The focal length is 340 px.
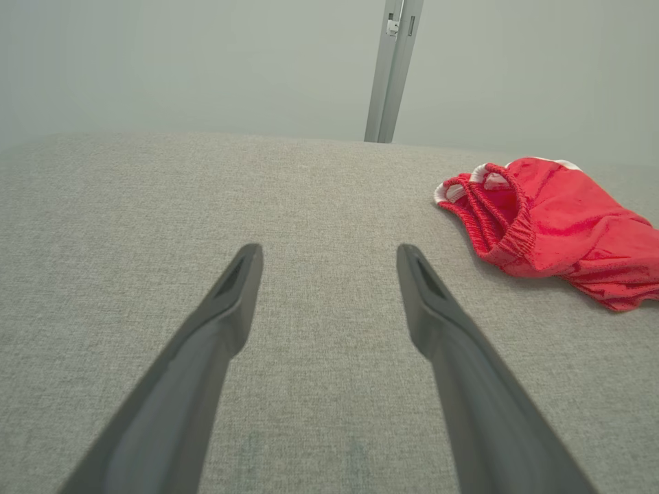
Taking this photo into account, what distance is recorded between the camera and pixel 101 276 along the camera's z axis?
0.212 meters

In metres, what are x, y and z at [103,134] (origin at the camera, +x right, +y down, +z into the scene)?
(-0.284, -0.142, 0.399)

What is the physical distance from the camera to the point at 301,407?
0.550 ft

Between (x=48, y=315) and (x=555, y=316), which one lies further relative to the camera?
(x=555, y=316)

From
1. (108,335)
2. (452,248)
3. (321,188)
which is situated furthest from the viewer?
(321,188)

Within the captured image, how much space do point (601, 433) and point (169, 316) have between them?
9.61 inches

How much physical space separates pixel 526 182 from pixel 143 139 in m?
0.411

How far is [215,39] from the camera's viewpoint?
0.618 m

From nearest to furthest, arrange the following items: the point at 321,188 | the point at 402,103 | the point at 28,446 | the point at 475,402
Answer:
the point at 475,402, the point at 28,446, the point at 321,188, the point at 402,103

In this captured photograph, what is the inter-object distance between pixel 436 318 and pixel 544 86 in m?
0.873

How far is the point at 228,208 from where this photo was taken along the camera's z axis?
0.910ft

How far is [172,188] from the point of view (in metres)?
0.296

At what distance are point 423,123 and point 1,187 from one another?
29.26 inches

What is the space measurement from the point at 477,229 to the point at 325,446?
0.645 feet

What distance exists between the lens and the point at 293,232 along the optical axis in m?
0.262

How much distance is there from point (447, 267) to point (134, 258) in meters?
0.223

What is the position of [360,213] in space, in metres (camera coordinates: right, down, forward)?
(0.027, -0.030, 0.290)

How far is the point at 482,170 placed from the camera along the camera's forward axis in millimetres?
269

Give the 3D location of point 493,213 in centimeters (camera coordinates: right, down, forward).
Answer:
(12.7, -2.6, 25.7)

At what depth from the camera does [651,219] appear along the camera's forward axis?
34.0 cm

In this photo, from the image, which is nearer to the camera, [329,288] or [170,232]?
[329,288]

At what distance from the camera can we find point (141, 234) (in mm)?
245

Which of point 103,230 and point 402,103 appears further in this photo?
point 402,103
